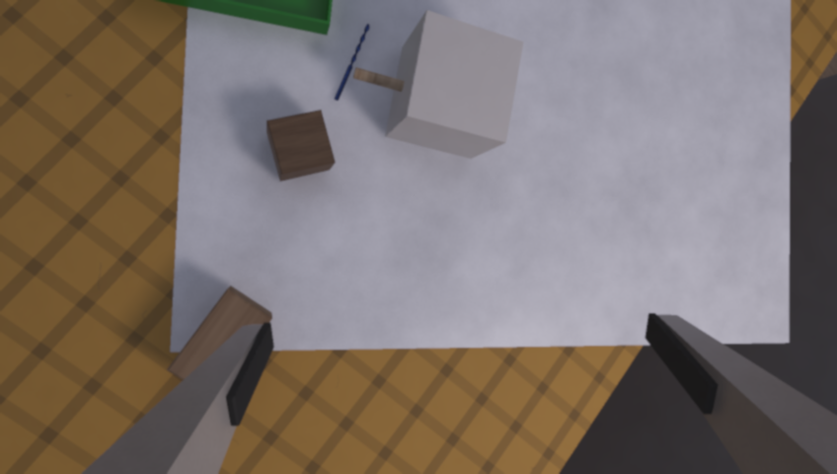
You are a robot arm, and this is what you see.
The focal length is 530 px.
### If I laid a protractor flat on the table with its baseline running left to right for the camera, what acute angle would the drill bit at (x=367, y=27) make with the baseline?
Approximately 68 deg.

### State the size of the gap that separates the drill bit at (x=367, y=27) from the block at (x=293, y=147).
Approximately 19 millimeters.

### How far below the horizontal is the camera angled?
Approximately 74 deg.

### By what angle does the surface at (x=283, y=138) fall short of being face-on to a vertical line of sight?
Approximately 0 deg.

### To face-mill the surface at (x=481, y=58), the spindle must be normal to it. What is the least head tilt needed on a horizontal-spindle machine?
Approximately 90 deg.

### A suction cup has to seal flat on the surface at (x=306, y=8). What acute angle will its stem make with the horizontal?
Approximately 90 deg.

